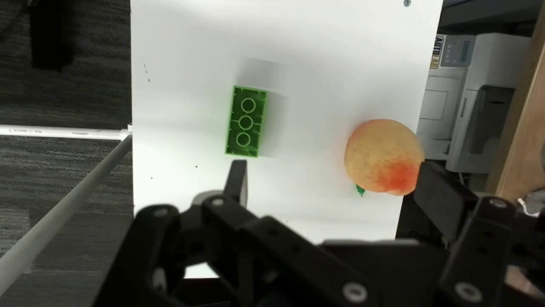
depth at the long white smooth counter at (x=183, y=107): 30.3 cm
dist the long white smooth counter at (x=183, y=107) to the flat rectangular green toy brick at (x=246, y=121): 6.3 cm
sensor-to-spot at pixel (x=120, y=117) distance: 105.8 cm
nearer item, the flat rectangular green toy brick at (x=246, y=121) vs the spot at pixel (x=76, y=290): the flat rectangular green toy brick at (x=246, y=121)
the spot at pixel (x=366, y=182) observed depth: 29.9 cm
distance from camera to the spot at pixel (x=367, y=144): 28.8 cm
